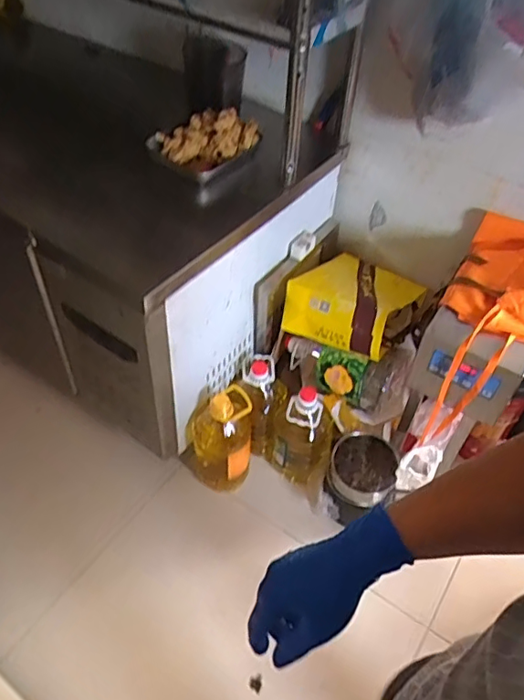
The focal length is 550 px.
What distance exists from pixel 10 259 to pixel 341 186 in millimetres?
1146

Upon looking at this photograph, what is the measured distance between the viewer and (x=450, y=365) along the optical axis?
1.230 metres

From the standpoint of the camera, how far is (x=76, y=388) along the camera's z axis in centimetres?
158.2

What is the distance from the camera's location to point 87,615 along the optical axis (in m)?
1.427

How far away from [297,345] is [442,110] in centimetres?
73.2

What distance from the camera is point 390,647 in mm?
1431

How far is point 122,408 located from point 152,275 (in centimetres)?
41.1

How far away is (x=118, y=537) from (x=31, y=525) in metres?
0.296

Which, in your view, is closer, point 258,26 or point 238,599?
point 258,26

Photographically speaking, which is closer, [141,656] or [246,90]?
[141,656]

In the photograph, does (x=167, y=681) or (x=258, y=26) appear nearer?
(x=258, y=26)

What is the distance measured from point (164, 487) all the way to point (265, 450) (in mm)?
322

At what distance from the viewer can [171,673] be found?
4.190 ft

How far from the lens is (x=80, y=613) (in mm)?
1448

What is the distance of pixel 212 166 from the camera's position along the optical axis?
1.306 m

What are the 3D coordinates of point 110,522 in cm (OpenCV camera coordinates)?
(-44.3, 50.2, 158.9)

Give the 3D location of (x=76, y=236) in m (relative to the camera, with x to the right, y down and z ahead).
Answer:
(-0.548, -0.335, 1.607)

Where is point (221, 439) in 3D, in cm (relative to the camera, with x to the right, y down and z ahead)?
(-11.3, 24.8, 152.2)

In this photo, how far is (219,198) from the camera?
135.9 centimetres

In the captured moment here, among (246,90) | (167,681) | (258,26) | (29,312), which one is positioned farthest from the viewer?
(29,312)

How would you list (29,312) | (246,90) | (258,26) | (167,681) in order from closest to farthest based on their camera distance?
(258,26)
(167,681)
(246,90)
(29,312)

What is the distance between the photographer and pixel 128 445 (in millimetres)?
1684

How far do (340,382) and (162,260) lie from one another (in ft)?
2.054
